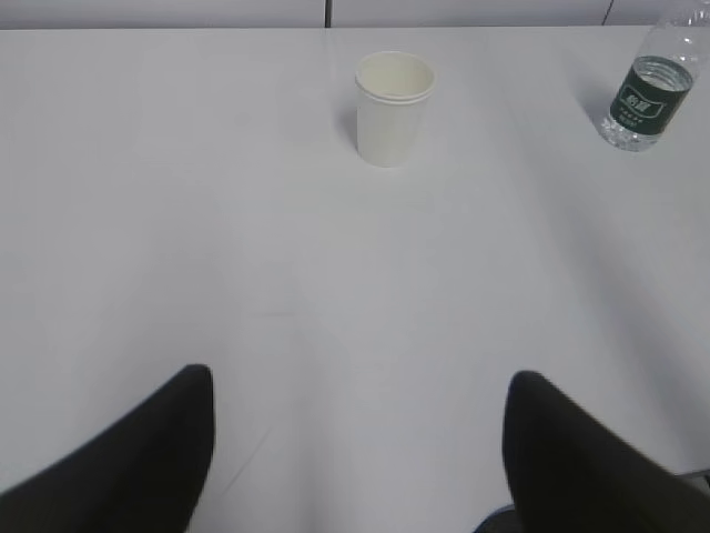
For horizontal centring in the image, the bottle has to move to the left.
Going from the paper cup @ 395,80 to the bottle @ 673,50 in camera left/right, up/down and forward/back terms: 24.6 cm to the right, 1.9 cm up and 2.2 cm back.
